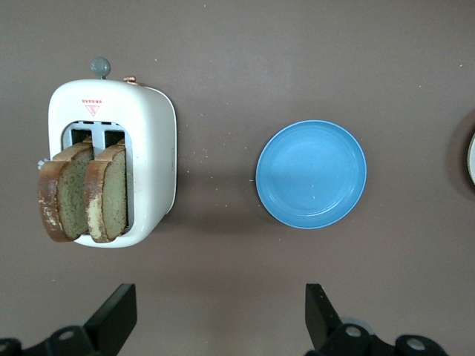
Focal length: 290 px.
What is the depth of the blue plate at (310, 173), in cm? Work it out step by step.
Physical size ≈ 19.8 cm
Edge pixels: (256, 174), (366, 174)
Size in the image = 366 - 256 = 110 px
Depth = focal length × physical size / size in the image = 290 × 19.8 / 110 = 52.2 cm
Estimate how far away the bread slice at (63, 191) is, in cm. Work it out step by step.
Physical size ≈ 10.8 cm
Edge pixels: (60, 241), (67, 147)
Size in the image = √((67 - 60)² + (241 - 147)²) = 94 px
Depth = focal length × physical size / size in the image = 290 × 10.8 / 94 = 33.3 cm
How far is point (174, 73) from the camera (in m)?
0.492
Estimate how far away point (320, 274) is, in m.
0.582
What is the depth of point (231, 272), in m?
0.579
